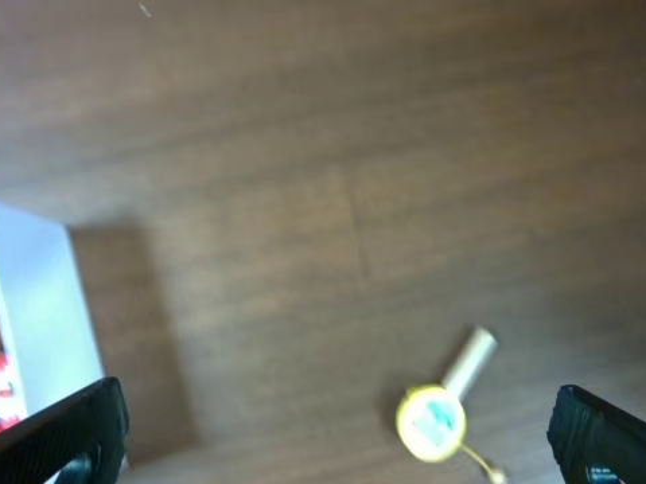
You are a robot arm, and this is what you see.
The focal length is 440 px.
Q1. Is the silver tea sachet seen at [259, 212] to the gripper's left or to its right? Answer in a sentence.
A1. I can't see the silver tea sachet here.

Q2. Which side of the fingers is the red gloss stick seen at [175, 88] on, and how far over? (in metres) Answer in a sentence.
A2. I can't see the red gloss stick here.

